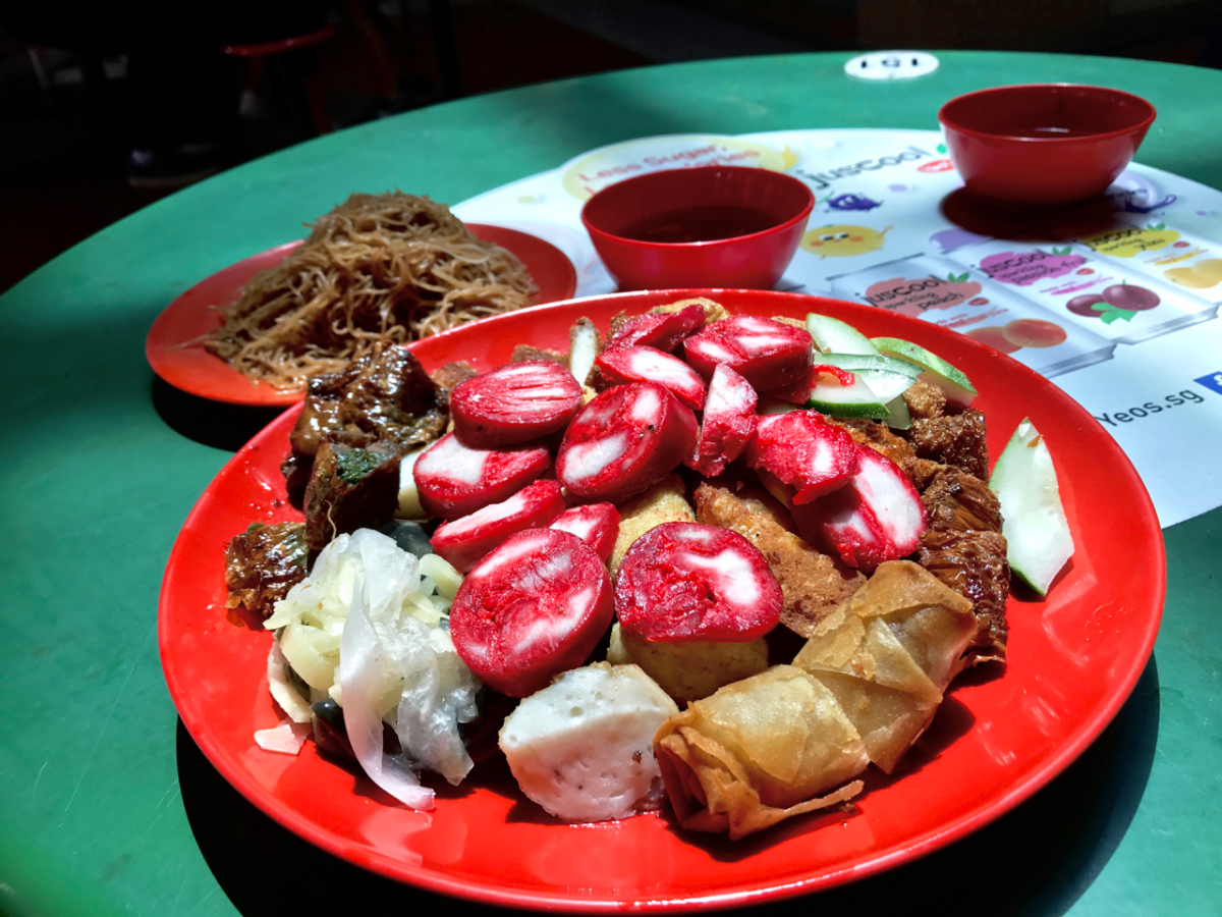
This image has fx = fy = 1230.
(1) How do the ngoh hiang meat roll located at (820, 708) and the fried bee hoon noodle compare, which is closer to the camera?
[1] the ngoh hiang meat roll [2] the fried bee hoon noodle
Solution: 1
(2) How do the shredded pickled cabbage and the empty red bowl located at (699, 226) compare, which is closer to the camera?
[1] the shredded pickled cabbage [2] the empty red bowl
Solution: 1
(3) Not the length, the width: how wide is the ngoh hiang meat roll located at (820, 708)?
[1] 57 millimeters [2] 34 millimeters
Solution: 2
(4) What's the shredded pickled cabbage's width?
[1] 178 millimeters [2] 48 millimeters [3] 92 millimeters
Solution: 2
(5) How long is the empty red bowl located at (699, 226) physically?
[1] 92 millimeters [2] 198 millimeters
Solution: 1
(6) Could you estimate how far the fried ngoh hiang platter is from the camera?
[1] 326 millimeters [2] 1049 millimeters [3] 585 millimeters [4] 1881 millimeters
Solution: 1
